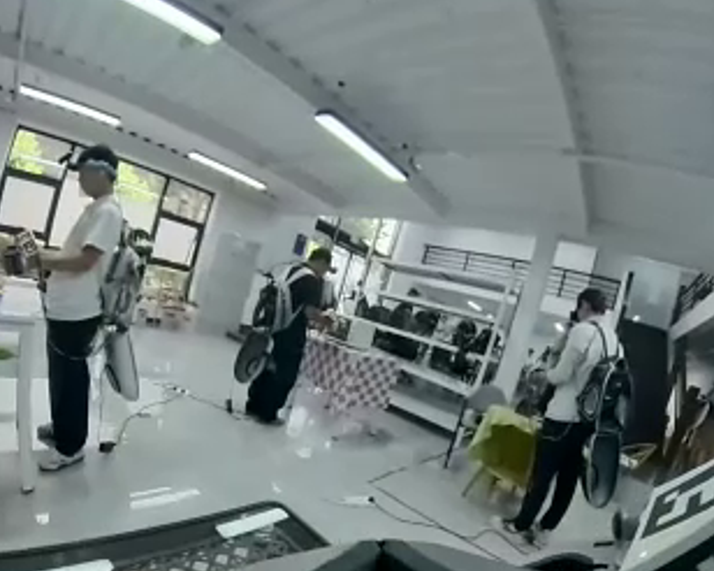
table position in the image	96,569
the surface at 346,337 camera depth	3.1 metres.
